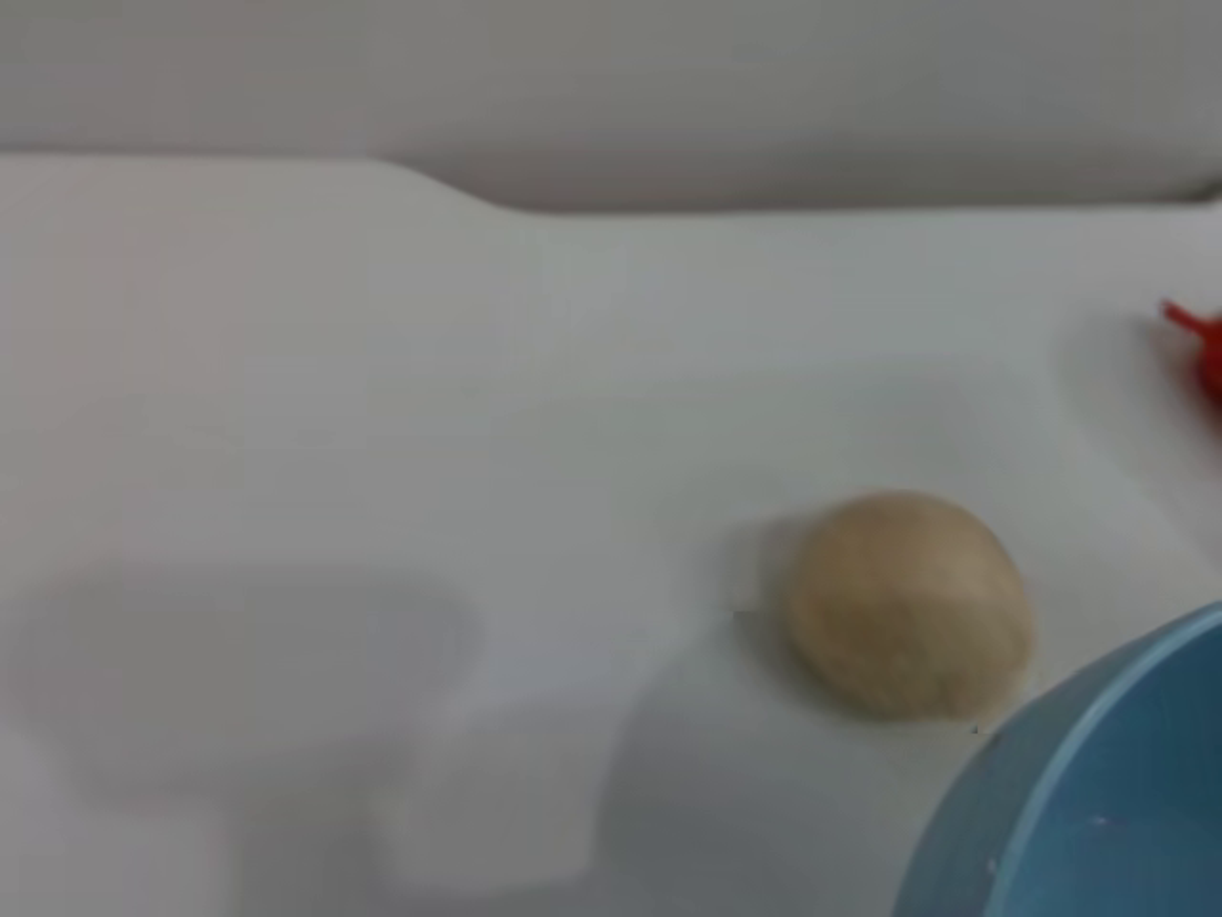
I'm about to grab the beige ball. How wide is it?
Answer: 5.9 centimeters.
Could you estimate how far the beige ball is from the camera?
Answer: 28.3 centimeters.
